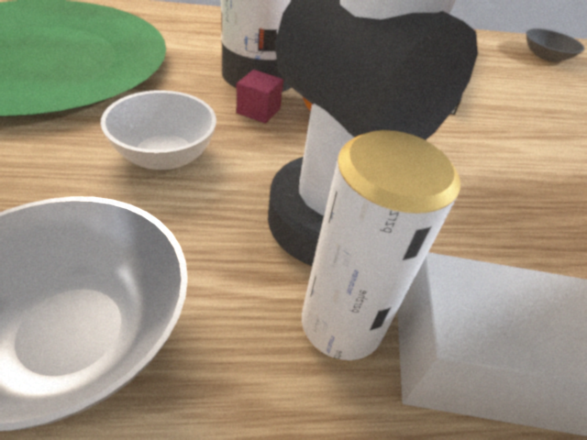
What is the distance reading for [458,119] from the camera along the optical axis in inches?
18.78

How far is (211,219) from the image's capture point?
1.076ft

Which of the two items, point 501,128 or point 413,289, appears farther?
point 501,128

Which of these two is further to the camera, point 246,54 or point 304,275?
point 246,54

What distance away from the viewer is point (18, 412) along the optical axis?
0.20 meters

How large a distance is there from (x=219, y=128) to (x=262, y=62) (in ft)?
0.29

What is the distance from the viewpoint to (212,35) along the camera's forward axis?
558 millimetres

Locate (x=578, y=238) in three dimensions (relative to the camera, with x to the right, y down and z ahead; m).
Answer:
(0.241, 0.016, 0.360)

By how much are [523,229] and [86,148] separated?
381mm

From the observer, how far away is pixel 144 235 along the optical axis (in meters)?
0.27

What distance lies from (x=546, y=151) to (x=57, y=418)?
0.48 metres

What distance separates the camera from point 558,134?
47.9 centimetres

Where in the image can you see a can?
[374, 238]

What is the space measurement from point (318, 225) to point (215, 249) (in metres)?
0.08

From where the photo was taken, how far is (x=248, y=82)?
0.41m

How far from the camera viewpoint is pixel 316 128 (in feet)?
0.85

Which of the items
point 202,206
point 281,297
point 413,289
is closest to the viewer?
point 413,289

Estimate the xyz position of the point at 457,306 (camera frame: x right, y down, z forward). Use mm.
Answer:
(87, 46, 225)
